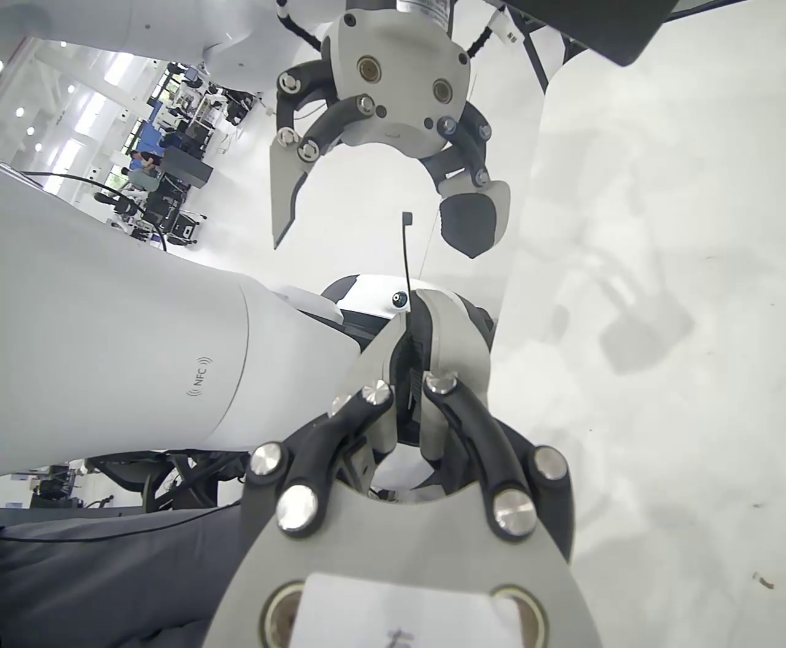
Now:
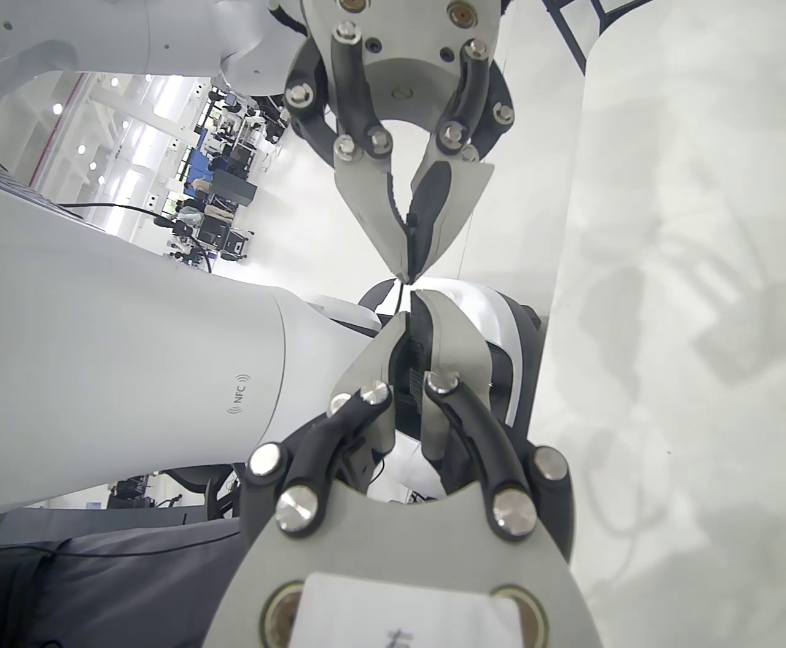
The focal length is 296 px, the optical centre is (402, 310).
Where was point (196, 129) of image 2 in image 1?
[150, 101]
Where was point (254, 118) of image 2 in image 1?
[215, 96]
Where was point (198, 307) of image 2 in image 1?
[161, 289]
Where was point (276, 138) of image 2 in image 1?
[238, 120]
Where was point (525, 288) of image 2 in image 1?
[479, 291]
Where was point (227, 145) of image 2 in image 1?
[183, 121]
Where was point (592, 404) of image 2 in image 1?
[532, 392]
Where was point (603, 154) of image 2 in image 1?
[553, 176]
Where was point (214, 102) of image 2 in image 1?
[172, 74]
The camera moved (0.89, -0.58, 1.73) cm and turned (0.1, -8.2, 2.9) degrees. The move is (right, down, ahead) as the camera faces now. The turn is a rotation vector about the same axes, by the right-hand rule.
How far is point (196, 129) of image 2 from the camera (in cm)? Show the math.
In image 1: (150, 101)
Lens distortion: too large to triangulate
Depth ≈ 391.3 cm
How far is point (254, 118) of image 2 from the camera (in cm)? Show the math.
In image 1: (215, 96)
Lens distortion: too large to triangulate
Depth ≈ 400.8 cm
